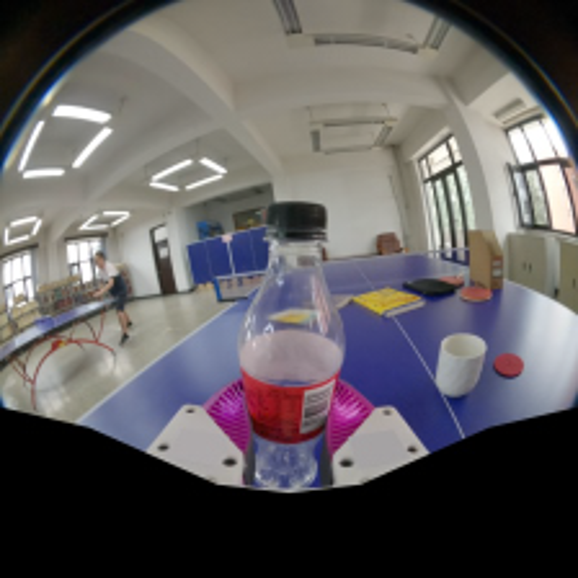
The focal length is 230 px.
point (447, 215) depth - 412 cm
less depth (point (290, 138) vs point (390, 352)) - point (390, 352)
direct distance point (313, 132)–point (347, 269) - 340 cm
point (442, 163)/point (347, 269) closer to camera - point (347, 269)
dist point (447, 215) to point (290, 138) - 418 cm
